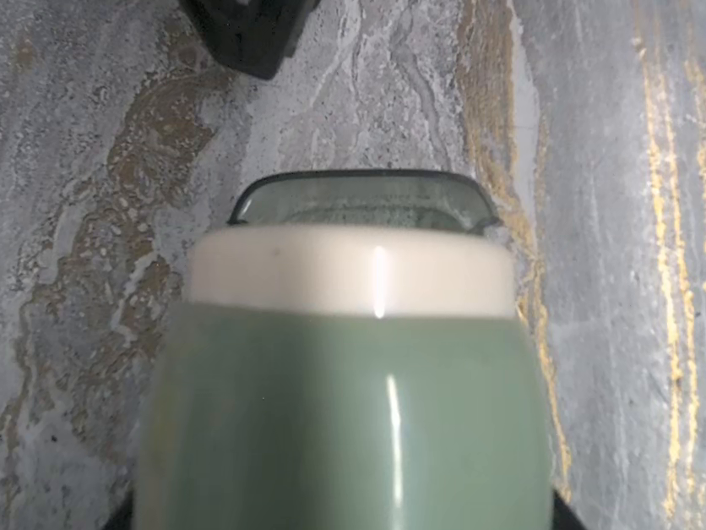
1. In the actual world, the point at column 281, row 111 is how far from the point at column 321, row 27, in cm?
2.4 cm
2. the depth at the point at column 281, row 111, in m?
0.147 m
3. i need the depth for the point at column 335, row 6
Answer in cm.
14.6 cm
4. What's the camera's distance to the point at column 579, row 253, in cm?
13.6 cm
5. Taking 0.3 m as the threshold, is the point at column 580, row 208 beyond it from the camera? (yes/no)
No
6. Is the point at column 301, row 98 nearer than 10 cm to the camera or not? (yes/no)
No
